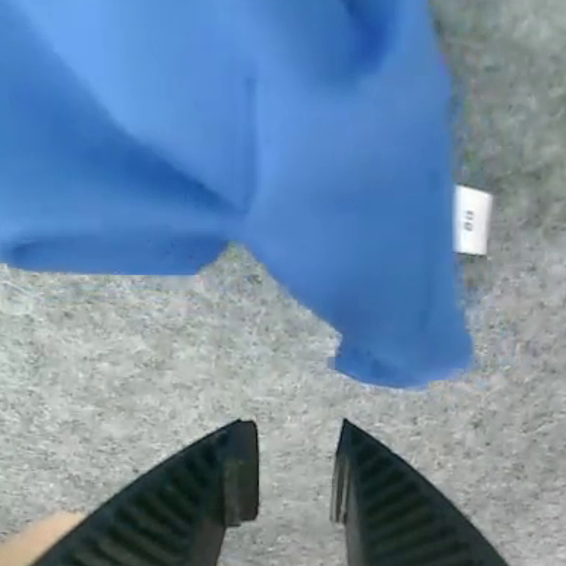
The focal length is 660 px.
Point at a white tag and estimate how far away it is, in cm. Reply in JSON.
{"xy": [473, 220], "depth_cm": 17.4}
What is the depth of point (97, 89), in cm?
15.4
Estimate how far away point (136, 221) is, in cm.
16.5
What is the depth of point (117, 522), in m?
0.099
